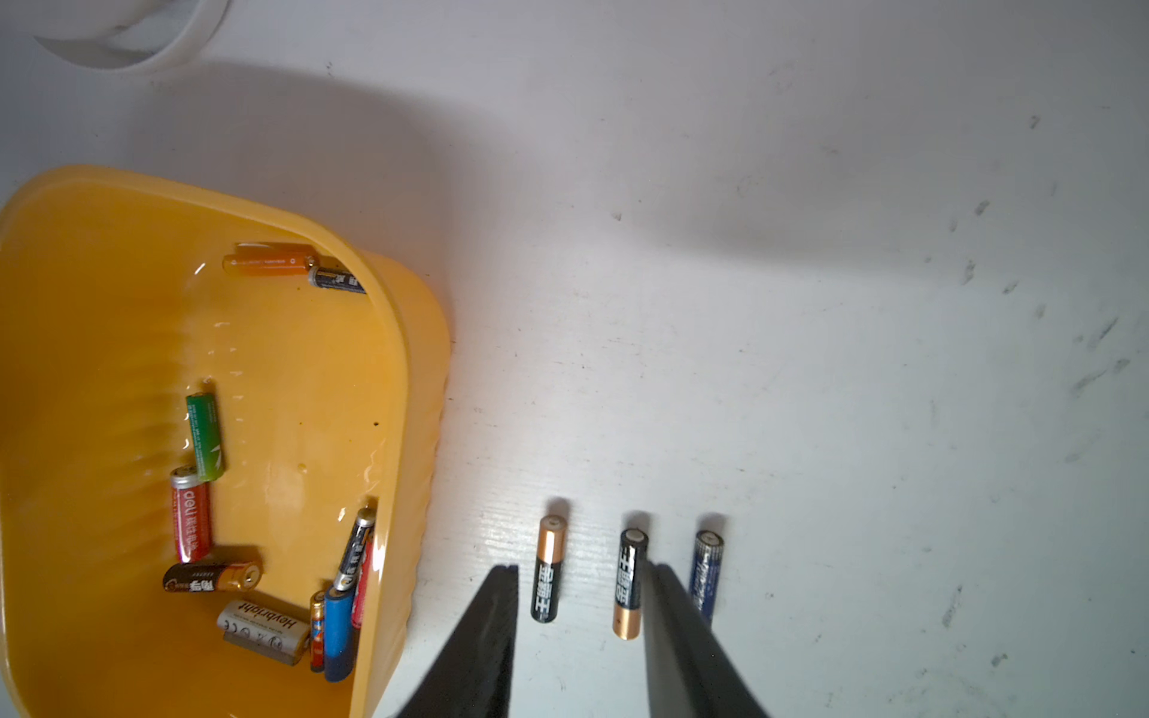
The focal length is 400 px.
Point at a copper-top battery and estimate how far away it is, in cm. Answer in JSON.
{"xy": [552, 527], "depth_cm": 19.5}
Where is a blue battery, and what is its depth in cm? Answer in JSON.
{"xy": [341, 636], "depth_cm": 21.1}
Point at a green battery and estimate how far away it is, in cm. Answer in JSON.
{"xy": [201, 402], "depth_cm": 20.6}
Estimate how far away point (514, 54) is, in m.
0.178
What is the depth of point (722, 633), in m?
0.205
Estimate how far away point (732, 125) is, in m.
0.173
